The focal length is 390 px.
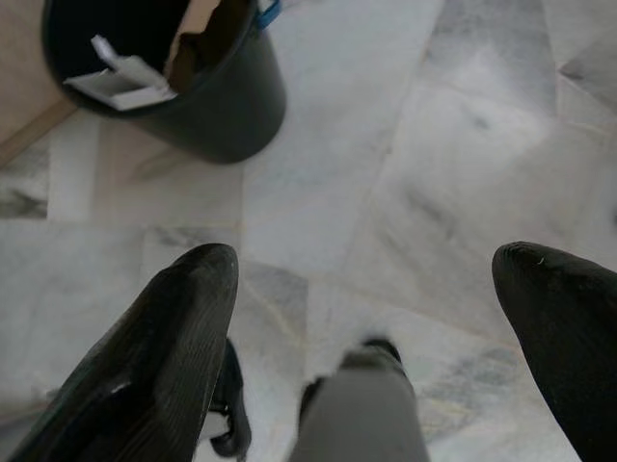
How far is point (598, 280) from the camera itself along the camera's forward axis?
6.7 cm

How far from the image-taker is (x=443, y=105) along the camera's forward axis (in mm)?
653

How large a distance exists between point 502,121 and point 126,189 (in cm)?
71.2

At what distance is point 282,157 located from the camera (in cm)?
70.4

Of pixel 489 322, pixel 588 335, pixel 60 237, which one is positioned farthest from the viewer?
pixel 60 237

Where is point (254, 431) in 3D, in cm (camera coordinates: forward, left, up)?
(65.2, 8.9, -34.4)

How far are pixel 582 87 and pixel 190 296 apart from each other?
0.753m

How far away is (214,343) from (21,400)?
94.1 cm

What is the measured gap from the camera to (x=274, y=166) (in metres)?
0.707

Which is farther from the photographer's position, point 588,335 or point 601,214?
point 601,214

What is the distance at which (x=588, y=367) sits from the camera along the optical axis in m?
0.067

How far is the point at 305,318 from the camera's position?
0.657 metres

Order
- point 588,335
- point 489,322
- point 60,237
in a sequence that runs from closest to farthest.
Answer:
point 588,335
point 489,322
point 60,237

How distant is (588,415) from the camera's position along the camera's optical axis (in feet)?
0.223

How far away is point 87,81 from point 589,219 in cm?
70.4

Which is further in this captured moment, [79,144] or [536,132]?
[79,144]

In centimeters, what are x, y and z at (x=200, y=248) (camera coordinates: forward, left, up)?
(9.2, 2.5, -0.5)

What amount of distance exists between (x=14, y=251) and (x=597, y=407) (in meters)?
1.024

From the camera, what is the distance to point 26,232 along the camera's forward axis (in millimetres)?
834

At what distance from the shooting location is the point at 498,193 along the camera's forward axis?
2.036ft

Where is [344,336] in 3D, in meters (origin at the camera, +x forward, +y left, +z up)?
(0.638, -0.060, -0.180)

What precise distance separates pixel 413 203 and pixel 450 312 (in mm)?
181
